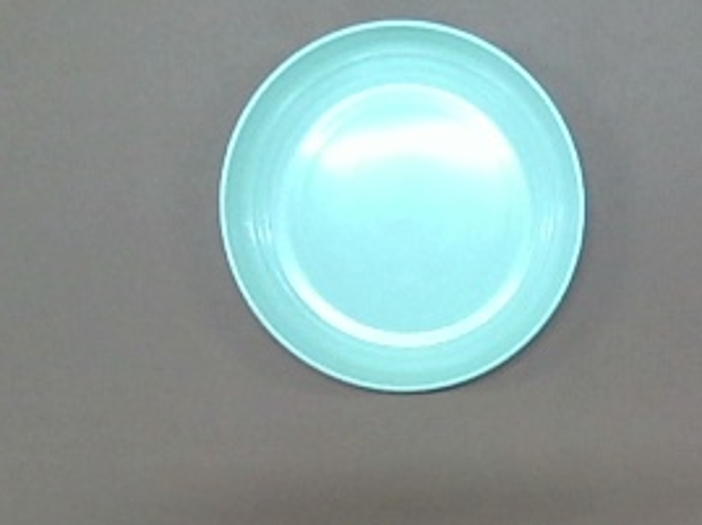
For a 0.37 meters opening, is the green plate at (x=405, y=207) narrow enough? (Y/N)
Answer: Y
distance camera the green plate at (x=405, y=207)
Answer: Roughly 0.565 meters.
